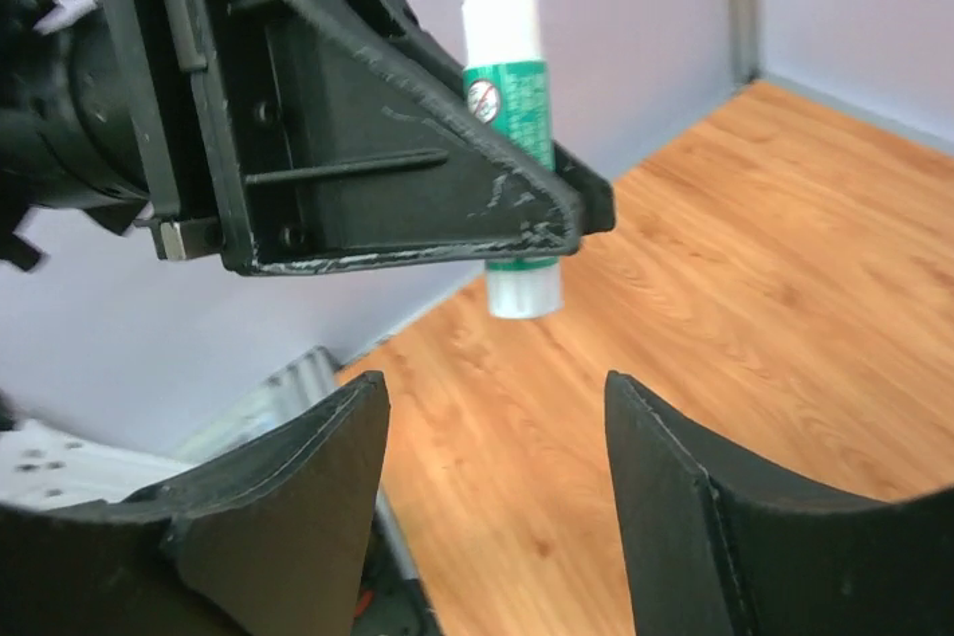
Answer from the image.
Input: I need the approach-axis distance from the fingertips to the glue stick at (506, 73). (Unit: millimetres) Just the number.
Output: 47
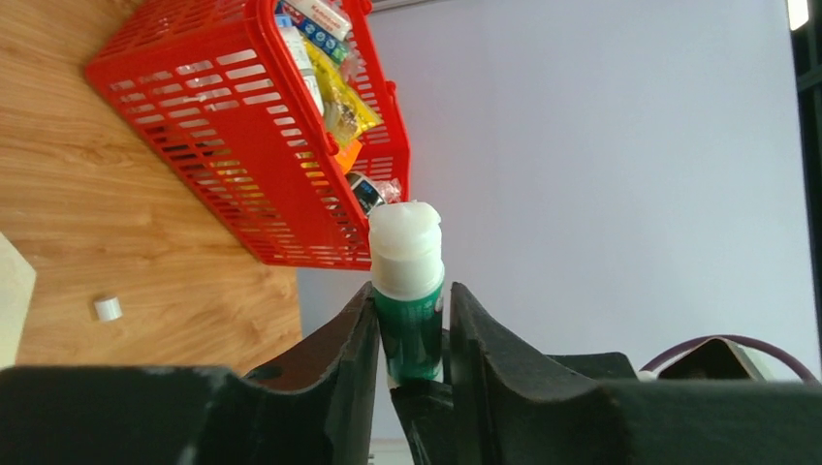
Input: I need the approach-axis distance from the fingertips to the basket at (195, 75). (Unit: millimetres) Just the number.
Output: 295
